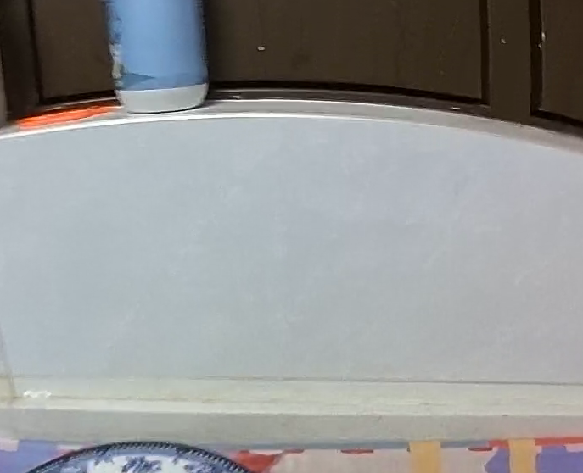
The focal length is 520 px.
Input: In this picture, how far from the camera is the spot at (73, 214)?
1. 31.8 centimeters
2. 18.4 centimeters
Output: 1.
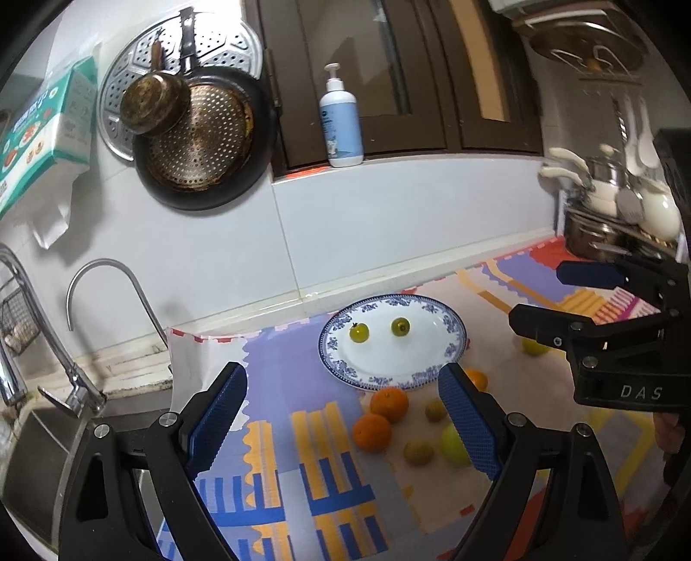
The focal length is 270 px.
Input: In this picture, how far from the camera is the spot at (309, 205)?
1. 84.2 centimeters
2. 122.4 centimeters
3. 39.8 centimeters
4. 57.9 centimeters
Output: 3.
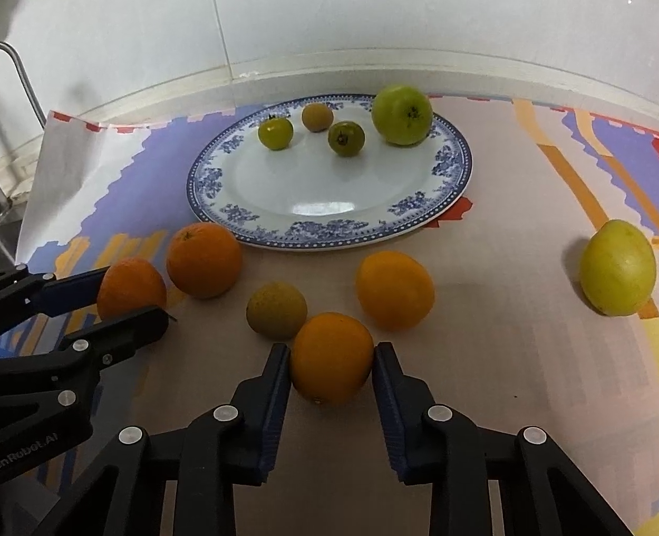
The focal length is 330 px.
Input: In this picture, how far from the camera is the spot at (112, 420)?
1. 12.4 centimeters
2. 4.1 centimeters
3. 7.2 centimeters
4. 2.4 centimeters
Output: 1.
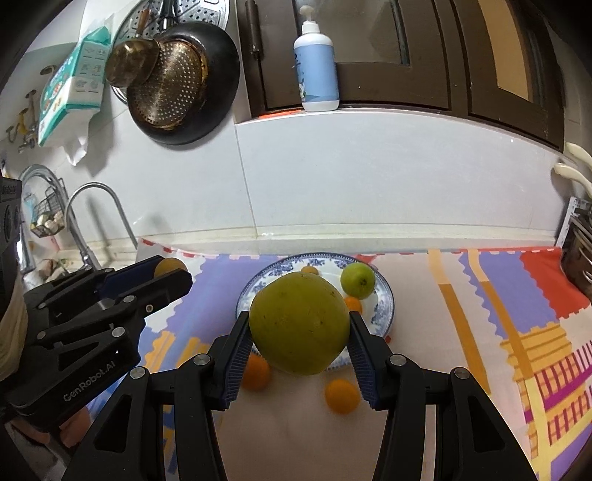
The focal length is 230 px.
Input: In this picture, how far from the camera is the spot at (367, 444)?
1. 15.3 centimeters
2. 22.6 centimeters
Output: 1.
